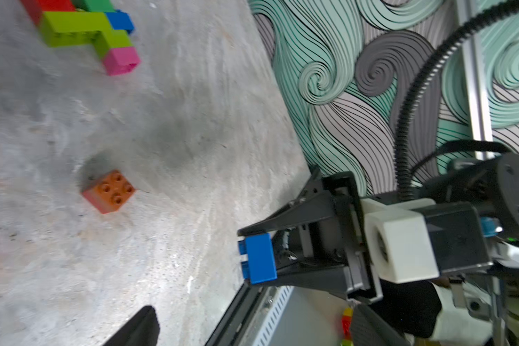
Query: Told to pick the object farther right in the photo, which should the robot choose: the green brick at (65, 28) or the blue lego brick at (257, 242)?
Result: the blue lego brick
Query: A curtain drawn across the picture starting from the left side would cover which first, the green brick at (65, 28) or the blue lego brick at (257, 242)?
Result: the green brick
